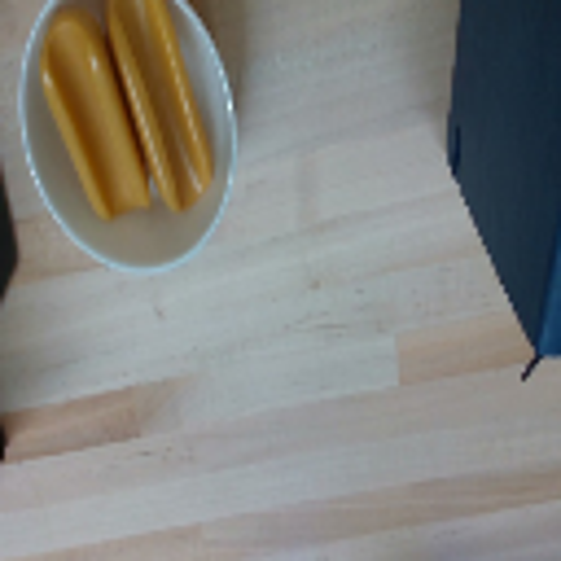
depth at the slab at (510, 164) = 9.6 inches.
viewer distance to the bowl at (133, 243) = 12.4 inches.
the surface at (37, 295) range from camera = 14.6 inches.
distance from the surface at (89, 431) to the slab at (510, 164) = 12.8 inches.
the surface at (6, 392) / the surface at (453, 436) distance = 13.2 inches.
